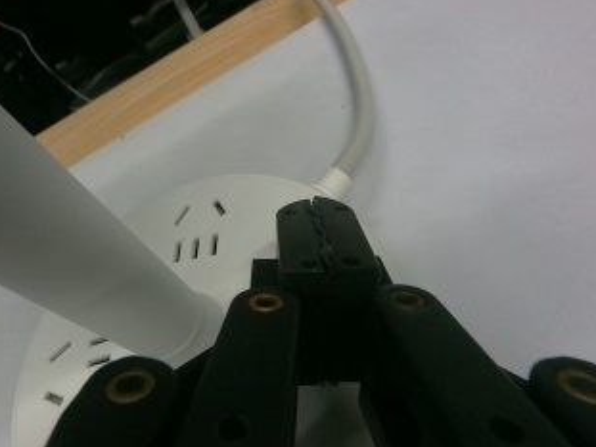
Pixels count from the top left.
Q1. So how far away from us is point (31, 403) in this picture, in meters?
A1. 0.114 meters from the camera.

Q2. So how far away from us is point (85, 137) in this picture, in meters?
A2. 0.281 meters from the camera.

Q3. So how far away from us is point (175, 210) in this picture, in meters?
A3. 0.141 meters from the camera.

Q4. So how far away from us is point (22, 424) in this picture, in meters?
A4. 0.111 meters from the camera.

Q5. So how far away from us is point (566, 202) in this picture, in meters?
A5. 0.137 meters from the camera.

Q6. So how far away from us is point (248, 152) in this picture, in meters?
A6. 0.193 meters from the camera.

